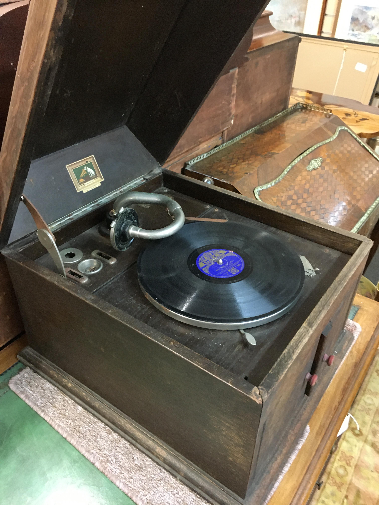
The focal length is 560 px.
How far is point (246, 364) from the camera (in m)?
0.751
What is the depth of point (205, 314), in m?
0.781
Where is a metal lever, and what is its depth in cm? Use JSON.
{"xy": [45, 236], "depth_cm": 80.4}
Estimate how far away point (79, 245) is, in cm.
94.3
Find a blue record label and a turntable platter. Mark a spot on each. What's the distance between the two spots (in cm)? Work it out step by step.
Blue record label: pixel (220, 263), depth ≈ 87.6 cm
Turntable platter: pixel (221, 275), depth ≈ 85.0 cm
Gap in the image plane ≈ 1.9 cm
Depth gap = 87.6 - 85.0 = 2.6 cm
Distance = √(gap in the image plane² + depth gap²) = √(1.9² + 2.6²) = 3.2 cm
